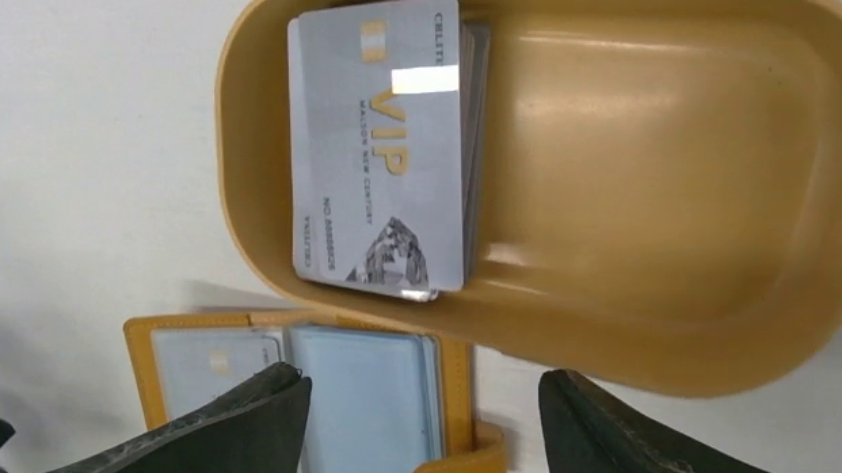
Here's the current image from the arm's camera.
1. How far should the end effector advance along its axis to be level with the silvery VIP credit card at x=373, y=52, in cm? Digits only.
8.7
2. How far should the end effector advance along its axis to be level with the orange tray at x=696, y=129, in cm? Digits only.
6.9
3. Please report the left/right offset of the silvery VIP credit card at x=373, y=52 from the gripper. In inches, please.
0.6 left
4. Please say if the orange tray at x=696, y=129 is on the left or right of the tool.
right
